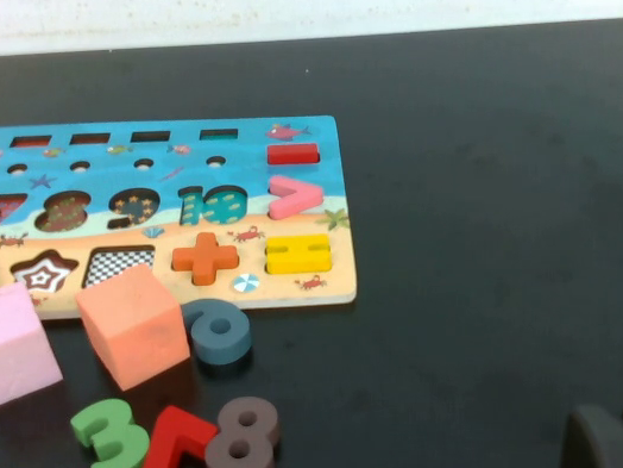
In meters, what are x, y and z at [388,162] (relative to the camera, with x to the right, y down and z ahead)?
(0.044, -0.041, 0.411)

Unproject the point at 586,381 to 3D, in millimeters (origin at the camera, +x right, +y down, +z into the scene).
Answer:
(110, 59, 286)

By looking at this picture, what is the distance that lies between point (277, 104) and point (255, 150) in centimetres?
6.1

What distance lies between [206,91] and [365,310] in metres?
0.23

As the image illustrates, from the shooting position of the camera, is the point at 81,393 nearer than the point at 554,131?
Yes

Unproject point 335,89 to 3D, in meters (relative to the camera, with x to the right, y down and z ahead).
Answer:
(0.016, -0.096, 0.481)

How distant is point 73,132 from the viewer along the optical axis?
442 millimetres

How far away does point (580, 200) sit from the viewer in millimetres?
379

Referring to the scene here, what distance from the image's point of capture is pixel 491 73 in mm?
490

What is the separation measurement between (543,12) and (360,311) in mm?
404

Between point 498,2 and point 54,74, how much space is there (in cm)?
35.4

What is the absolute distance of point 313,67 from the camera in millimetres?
507

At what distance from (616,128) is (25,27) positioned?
1.437 ft

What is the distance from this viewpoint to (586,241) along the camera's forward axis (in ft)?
1.16

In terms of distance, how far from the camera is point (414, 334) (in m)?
0.31

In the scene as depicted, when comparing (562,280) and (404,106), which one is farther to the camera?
(404,106)

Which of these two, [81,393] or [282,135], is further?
[282,135]

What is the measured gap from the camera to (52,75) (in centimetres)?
51.1

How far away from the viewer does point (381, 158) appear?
415 mm

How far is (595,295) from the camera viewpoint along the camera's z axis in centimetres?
32.3

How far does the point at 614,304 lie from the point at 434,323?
0.08 metres
